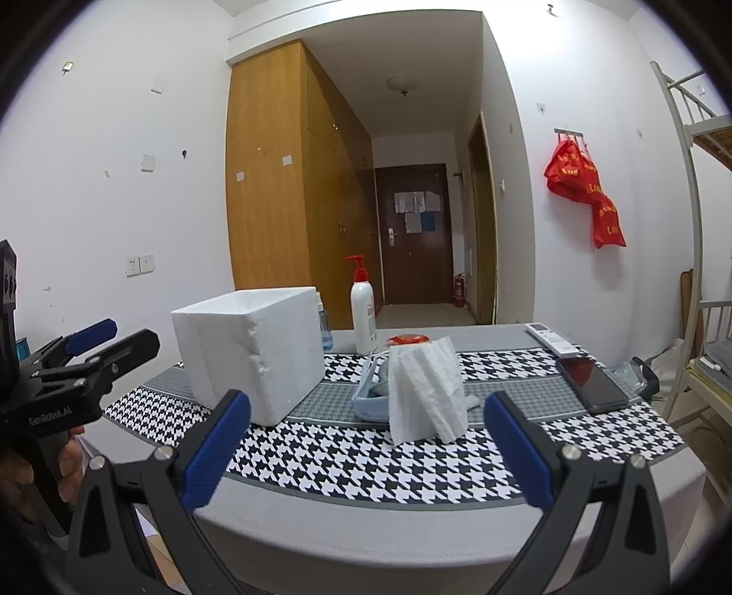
estimated depth of point [477, 484]	8.7 in
camera-to-point [344, 120] distance	90.8 in
Euclidean point [267, 493]–point [526, 113]	70.3 in
point [267, 493] z-depth	9.0 in
point [554, 436]–point [344, 120] distance	115.1 in
depth diff point [526, 113] - point [554, 436]	31.2 in
further back: point [463, 473] or point [575, 289]	point [575, 289]
